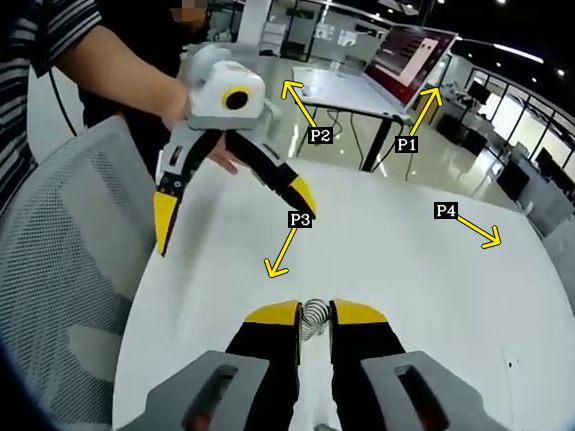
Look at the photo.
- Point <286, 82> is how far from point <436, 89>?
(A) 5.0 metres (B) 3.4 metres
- (B)
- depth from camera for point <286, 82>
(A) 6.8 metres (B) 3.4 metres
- (B)
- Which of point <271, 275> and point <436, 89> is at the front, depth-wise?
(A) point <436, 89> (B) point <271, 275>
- (B)
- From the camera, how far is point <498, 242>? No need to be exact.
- 0.4 metres.
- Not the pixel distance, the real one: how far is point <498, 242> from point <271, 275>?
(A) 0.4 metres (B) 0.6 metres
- (B)
